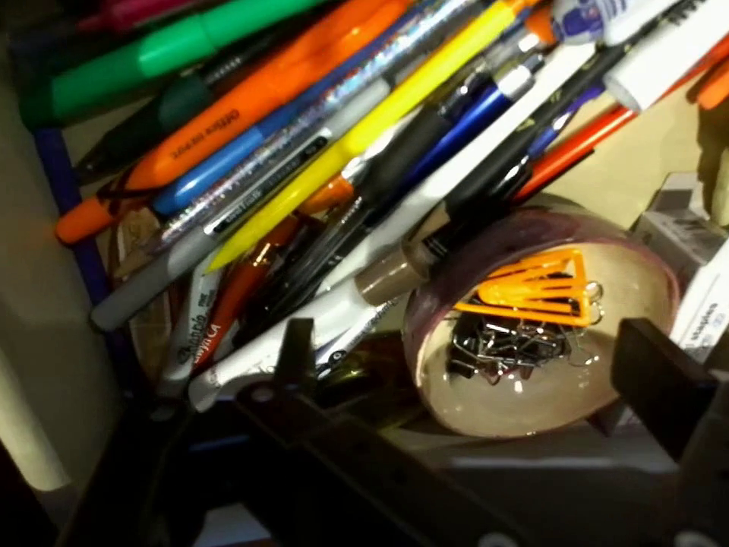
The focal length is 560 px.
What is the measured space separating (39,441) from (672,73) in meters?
0.23

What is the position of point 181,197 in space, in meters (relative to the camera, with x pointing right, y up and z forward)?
(-0.061, 0.025, 0.184)

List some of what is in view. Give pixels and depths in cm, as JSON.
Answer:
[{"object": "bowl", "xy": [511, 406], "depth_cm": 25.2}]

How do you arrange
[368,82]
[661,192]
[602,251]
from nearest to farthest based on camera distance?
[368,82]
[602,251]
[661,192]

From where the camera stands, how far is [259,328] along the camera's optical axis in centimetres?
22.3

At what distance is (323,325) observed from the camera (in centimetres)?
21.5

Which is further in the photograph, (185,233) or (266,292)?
(266,292)

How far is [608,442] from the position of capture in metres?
0.27

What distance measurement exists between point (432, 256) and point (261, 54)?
0.09 meters

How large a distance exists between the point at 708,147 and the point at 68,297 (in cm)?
25.4

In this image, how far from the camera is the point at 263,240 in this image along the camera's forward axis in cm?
20.8

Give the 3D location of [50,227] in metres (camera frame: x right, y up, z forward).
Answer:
(-0.101, 0.015, 0.179)

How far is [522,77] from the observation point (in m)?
0.17

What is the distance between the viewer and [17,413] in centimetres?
15.2

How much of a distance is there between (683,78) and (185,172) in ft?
0.58

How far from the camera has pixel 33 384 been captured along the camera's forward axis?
156 mm

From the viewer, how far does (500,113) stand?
0.18 m

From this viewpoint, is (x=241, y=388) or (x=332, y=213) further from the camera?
(x=332, y=213)
